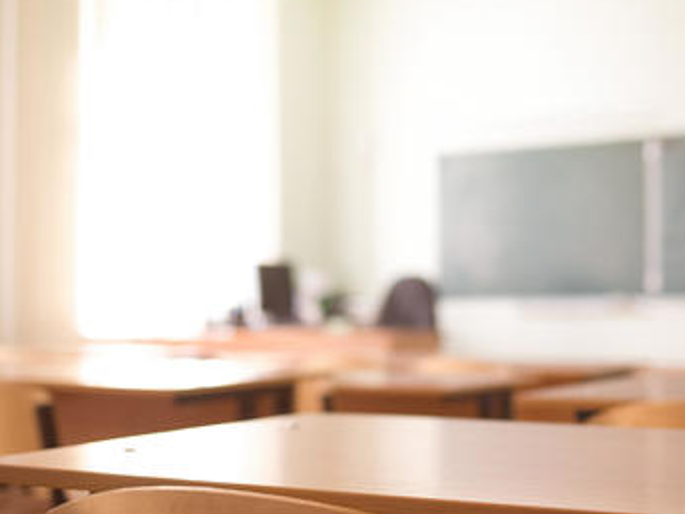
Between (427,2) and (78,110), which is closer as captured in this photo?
(78,110)

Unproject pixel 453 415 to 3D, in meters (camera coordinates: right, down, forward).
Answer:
(0.33, 0.47, 3.11)

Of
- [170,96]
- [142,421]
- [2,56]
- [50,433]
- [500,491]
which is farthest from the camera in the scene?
[170,96]

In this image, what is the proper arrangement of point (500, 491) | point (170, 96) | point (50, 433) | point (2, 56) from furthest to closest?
point (170, 96) > point (2, 56) > point (50, 433) > point (500, 491)

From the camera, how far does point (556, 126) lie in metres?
6.69

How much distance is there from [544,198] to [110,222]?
8.80 ft

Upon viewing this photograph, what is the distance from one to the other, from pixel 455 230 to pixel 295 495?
609 centimetres

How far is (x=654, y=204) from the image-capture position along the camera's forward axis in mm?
6238

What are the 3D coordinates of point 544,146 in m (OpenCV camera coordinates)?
(1.29, -0.71, 6.71)

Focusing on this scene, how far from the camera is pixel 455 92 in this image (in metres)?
7.18

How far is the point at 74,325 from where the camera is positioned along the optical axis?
5.90 metres

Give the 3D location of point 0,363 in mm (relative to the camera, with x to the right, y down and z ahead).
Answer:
(-1167, 365, 3670)

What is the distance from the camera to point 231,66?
7187 millimetres

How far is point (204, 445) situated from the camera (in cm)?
146

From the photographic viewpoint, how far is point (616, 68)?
255 inches

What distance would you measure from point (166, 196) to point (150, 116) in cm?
49

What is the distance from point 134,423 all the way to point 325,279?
4228 millimetres

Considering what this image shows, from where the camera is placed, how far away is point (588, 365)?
3.84m

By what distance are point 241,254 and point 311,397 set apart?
4.14 m

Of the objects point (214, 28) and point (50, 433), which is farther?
point (214, 28)

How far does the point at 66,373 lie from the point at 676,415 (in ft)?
6.38

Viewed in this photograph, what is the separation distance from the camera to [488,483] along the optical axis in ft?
3.54

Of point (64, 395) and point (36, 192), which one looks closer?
point (64, 395)
